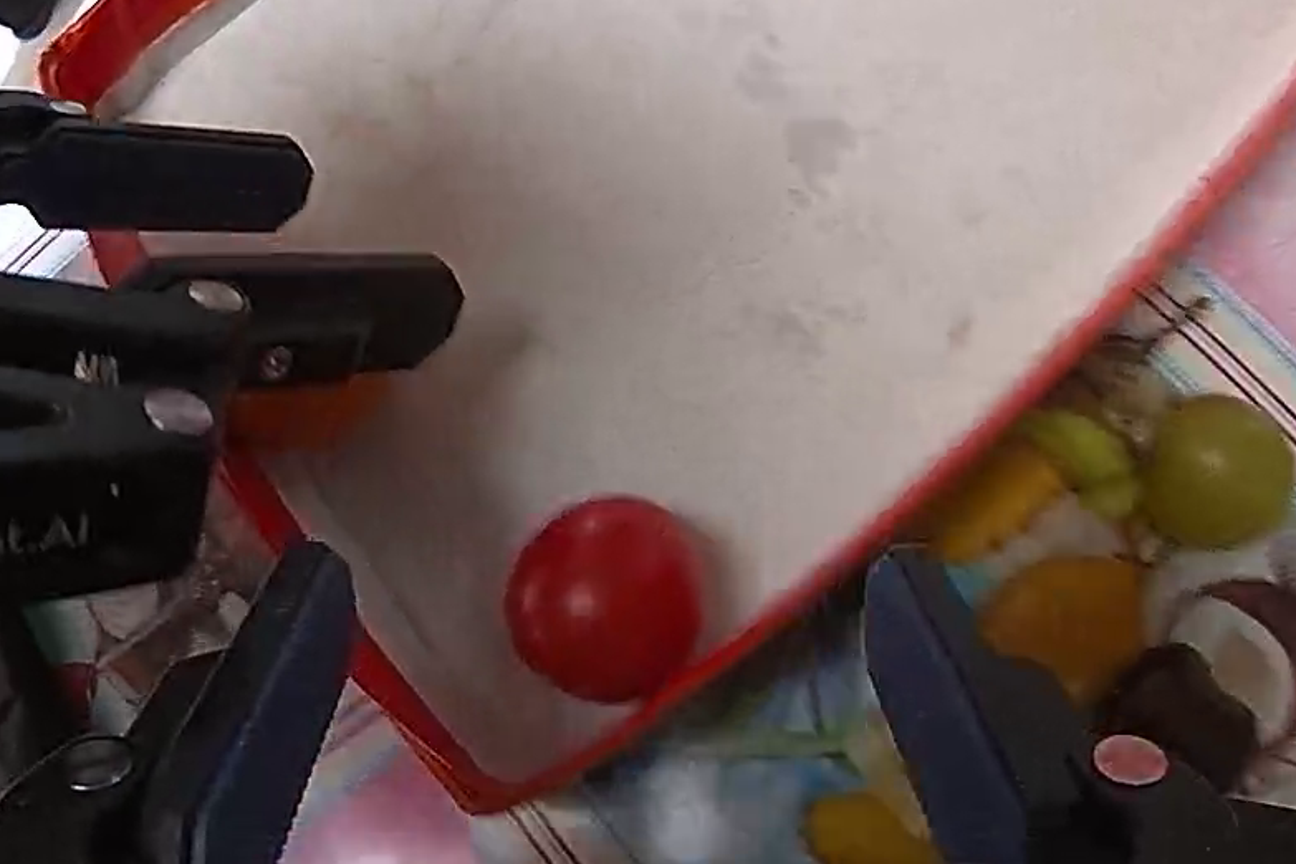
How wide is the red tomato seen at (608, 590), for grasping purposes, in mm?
About 29 mm.
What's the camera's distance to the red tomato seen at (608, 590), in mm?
Depth: 145 mm.
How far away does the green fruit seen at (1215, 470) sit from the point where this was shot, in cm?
It's roughly 14.0 cm from the lens.
